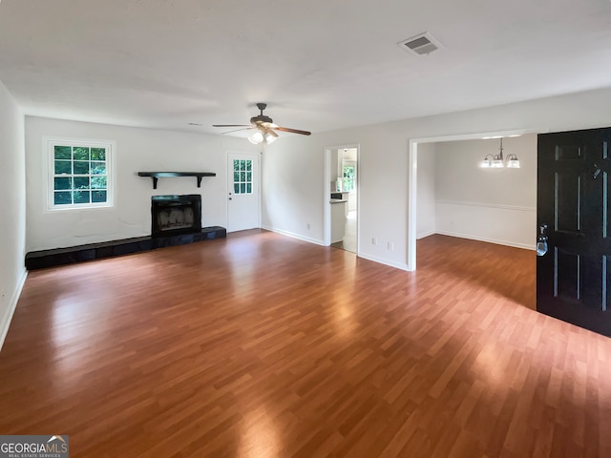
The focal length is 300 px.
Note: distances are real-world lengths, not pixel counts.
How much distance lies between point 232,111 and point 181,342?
3080 millimetres

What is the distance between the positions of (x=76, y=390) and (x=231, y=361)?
3.51 feet

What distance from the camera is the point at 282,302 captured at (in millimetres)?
3617

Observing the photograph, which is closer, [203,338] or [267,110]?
[203,338]

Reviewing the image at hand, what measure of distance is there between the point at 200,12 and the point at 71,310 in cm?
341

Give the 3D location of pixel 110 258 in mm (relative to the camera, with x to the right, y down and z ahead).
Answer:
(-3571, 533, 5504)

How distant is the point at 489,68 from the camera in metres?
2.54

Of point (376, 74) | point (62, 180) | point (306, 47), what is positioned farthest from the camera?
point (62, 180)

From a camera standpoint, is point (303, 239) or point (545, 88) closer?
point (545, 88)

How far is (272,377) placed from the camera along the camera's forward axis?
230 cm

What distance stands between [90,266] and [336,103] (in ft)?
15.4

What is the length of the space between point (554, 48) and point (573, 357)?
2.47 m

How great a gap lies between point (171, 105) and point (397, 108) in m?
2.99

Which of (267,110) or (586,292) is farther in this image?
(267,110)

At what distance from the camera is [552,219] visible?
10.5 feet

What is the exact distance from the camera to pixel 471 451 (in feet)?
5.49

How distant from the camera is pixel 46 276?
14.8ft

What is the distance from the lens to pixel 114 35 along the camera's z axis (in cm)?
202

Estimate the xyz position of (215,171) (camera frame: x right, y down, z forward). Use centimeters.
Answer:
(-217, -139, 724)

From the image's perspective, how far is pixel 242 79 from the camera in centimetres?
289

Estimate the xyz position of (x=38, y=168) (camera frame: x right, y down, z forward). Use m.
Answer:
(-4.43, -1.01, 5.00)

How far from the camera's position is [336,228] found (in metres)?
6.75

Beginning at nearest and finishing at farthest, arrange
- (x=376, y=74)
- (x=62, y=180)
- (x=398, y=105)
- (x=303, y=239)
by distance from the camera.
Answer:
(x=376, y=74), (x=398, y=105), (x=62, y=180), (x=303, y=239)
